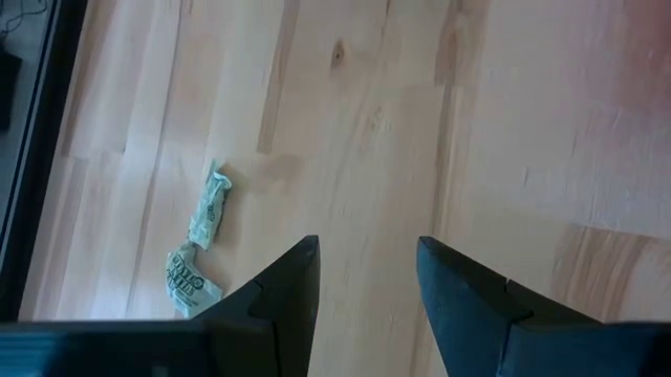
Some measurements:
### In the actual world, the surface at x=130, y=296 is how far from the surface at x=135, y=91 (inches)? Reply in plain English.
Roughly 6 inches.

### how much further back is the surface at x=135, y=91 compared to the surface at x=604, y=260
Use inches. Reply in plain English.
By about 5 inches.

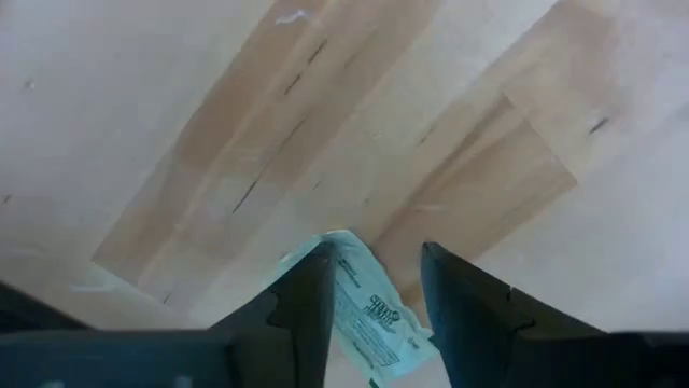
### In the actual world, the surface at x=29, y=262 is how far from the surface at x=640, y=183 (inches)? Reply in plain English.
Roughly 7 inches.

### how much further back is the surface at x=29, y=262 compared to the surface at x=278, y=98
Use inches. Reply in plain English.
By about 1 inch.

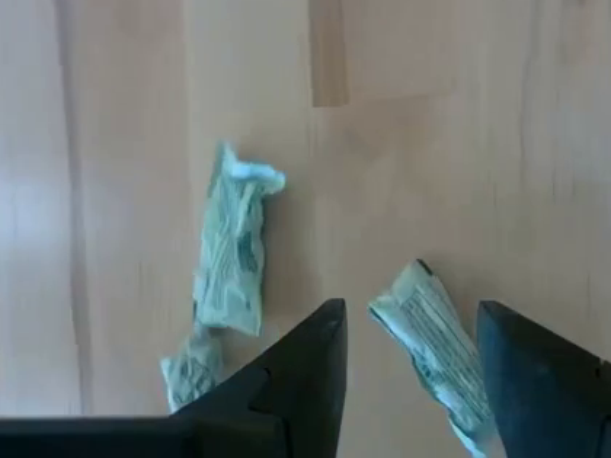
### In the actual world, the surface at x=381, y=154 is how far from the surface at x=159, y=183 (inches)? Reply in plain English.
Roughly 3 inches.

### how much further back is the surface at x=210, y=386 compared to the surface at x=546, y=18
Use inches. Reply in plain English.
By about 1 inch.

